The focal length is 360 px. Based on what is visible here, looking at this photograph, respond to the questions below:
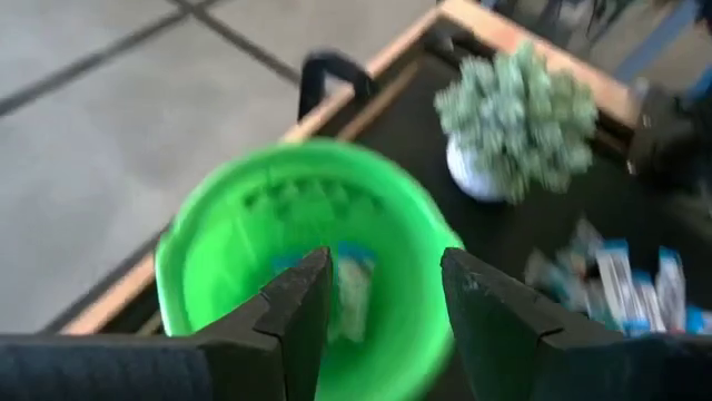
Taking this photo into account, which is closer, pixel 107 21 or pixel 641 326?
pixel 641 326

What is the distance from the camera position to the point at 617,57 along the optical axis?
6.449 ft

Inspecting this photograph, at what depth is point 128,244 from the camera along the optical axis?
3.833ft

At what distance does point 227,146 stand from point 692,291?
4.565 ft

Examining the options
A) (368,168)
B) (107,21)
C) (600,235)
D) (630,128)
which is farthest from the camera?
(107,21)

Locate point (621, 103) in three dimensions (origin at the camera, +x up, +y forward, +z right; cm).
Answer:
(14.9, 53.0, 39.1)

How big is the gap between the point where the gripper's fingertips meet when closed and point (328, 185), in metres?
0.165

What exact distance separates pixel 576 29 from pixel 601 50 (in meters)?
0.190

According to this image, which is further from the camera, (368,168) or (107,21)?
(107,21)

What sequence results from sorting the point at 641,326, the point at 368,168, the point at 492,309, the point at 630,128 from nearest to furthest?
1. the point at 492,309
2. the point at 368,168
3. the point at 641,326
4. the point at 630,128

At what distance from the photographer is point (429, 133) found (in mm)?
443

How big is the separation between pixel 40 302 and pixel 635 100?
1507 millimetres

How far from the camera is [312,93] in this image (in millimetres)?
461

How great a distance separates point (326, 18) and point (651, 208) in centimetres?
188.0

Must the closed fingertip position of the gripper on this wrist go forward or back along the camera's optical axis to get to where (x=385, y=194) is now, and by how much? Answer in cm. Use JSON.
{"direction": "forward", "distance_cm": 14.5}

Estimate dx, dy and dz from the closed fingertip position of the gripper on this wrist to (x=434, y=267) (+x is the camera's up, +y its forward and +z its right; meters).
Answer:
(-0.021, 0.118, 0.038)

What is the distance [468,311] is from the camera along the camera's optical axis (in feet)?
0.282

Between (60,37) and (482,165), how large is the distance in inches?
78.50

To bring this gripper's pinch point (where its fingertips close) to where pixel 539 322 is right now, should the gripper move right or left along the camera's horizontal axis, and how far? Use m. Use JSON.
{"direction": "right", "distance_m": 0.022}

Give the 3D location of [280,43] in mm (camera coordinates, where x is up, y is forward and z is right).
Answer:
(787, 1772, -383)

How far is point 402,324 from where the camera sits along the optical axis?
253mm

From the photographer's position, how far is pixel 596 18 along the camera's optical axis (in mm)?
1984

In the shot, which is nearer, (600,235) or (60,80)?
(600,235)

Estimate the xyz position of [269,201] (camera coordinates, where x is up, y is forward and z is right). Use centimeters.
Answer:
(0.2, 26.3, -6.5)

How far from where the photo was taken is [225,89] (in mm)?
1563

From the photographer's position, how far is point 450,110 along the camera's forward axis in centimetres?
35.5

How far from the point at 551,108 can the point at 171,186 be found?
129.5 cm
